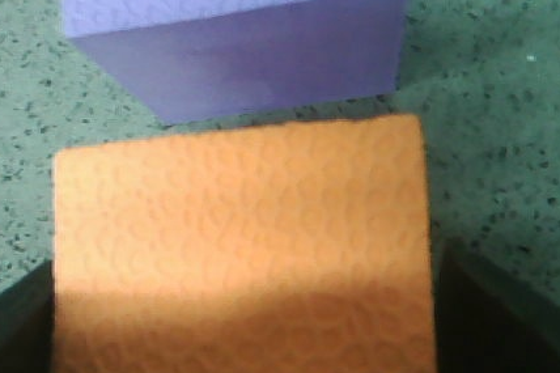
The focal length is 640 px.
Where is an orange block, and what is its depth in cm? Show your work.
Location: (244, 338)
Endpoints: (56, 303), (431, 303)
Apparent span = 431 − 56 = 375 px
Physical span ≈ 5.3 cm
Depth = focal length × physical span ÷ apparent span = 640 × 5.3 ÷ 375 = 9.0 cm
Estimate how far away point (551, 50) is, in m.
0.15
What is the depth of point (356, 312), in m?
0.09
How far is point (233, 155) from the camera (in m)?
0.09
